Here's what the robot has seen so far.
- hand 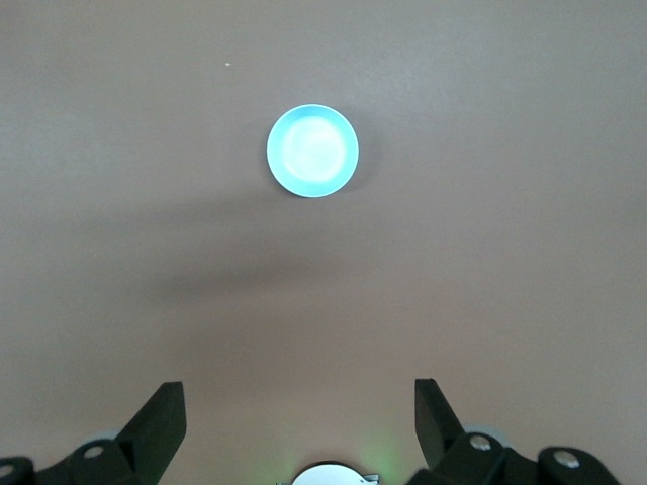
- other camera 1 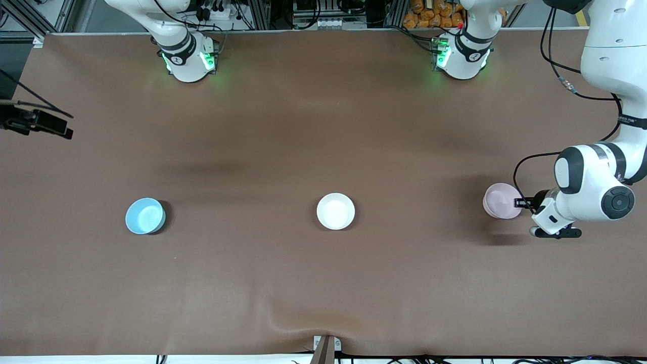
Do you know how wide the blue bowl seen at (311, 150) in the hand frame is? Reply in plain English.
Around 12.2 cm, I'd say.
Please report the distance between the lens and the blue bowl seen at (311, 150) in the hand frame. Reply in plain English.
About 54.4 cm.
